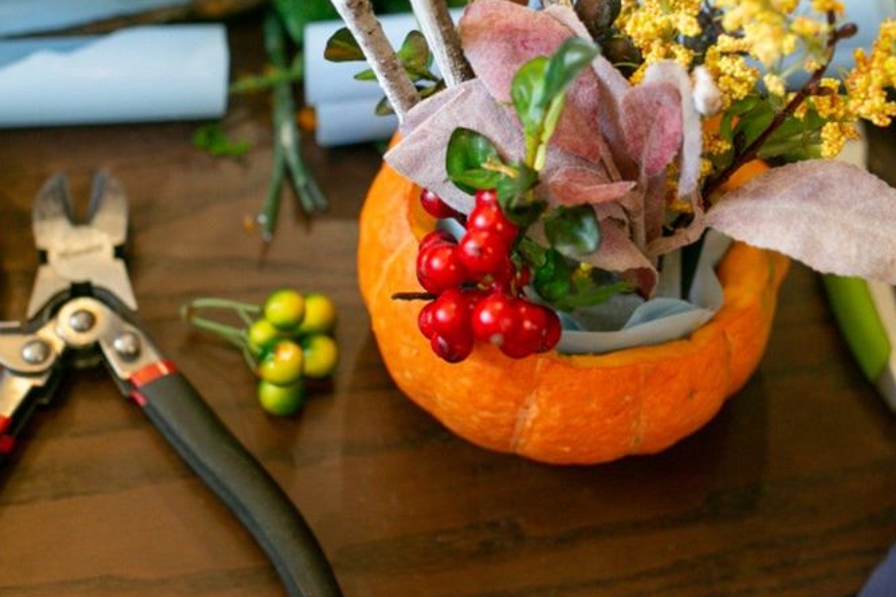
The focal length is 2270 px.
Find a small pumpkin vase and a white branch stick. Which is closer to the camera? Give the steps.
Small pumpkin vase: pixel (553, 378), depth ≈ 66.6 cm
White branch stick: pixel (353, 12), depth ≈ 59.3 cm
Comparison: 59.3 < 66.6
Answer: white branch stick
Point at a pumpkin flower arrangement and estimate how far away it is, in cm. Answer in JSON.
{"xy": [636, 99], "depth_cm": 59.9}
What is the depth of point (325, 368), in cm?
73.7
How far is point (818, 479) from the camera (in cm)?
75.0
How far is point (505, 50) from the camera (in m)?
0.59
